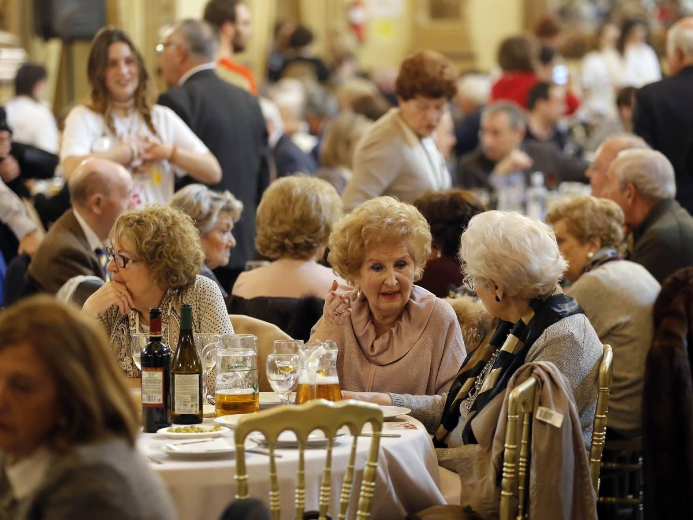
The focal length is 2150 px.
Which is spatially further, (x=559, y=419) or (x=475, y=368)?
(x=475, y=368)

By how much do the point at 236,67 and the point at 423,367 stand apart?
6195 mm

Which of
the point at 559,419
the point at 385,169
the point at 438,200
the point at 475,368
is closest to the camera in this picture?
the point at 559,419

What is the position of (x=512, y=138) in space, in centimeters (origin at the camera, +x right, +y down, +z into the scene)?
(104, -76, 1340)

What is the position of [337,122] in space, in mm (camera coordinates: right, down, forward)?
(-56, -869, 13538)

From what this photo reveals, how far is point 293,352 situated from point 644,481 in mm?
1441

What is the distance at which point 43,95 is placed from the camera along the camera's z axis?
1522cm

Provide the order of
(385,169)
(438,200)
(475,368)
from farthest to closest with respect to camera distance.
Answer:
1. (385,169)
2. (438,200)
3. (475,368)

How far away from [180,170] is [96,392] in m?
6.13

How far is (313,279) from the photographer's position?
735 centimetres

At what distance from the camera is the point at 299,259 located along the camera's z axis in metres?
7.47

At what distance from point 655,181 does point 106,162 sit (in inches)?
90.8

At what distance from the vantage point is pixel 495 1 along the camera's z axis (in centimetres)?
3048

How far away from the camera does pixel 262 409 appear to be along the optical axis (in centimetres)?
568

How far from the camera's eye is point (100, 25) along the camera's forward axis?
1617 centimetres

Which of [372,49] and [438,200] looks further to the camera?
[372,49]

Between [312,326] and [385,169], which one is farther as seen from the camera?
[385,169]

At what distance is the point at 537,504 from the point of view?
490 centimetres

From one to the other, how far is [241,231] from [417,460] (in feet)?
17.0

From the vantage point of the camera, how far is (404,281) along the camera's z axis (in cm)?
609

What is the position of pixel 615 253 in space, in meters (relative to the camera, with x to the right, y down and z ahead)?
(0.98, -0.02, 7.80)

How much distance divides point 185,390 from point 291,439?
0.46 m

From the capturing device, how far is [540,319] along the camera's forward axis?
5.43m
